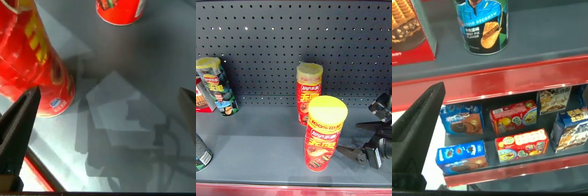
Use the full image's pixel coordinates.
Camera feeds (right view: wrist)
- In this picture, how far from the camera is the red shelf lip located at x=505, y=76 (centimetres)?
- Roughly 23.7 centimetres from the viewpoint.
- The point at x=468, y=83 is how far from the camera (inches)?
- It's about 9.5 inches away.
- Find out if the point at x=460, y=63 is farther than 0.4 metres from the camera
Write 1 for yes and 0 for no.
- 0
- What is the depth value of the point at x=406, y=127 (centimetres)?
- 9.0 centimetres.
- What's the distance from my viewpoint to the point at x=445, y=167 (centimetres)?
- It's roughly 51.1 centimetres from the lens.
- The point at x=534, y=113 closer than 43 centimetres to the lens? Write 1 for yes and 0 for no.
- 0
